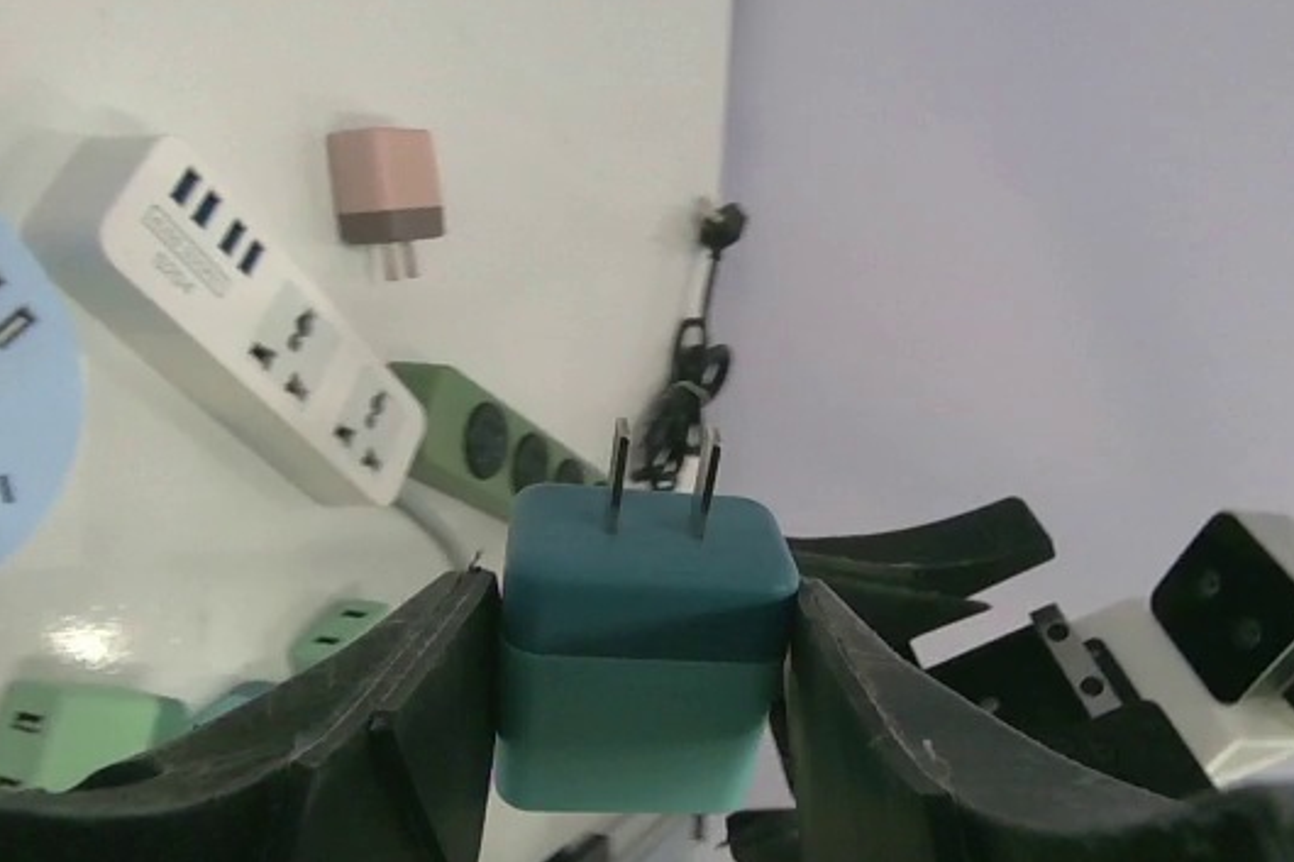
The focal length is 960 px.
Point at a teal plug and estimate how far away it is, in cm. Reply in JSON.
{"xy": [648, 599], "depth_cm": 12.6}
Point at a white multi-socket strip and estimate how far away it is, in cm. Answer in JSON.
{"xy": [142, 233], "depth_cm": 27.2}
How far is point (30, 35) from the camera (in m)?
0.267
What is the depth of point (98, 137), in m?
0.284
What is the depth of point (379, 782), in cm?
8.7
